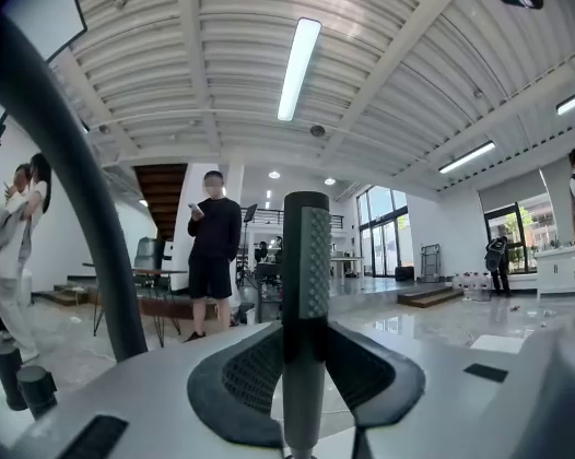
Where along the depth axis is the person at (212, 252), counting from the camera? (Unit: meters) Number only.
1.419

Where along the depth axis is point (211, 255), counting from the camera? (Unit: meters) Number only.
1.414

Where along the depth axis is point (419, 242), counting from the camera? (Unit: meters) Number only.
4.340

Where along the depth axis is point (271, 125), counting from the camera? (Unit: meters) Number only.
2.402

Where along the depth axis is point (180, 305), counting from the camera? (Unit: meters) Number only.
2.125

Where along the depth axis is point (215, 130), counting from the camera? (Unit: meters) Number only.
2.351

